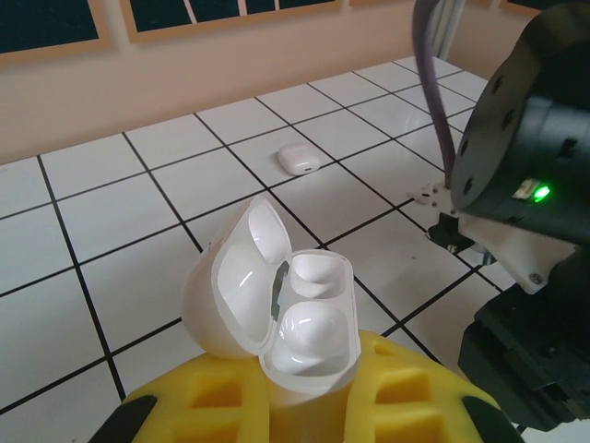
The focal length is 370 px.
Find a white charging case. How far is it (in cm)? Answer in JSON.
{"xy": [300, 328], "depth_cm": 7.8}
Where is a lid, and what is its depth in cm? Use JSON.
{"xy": [230, 294], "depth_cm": 7.2}
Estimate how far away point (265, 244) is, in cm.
10.2
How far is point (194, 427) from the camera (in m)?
0.056
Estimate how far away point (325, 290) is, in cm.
9.7
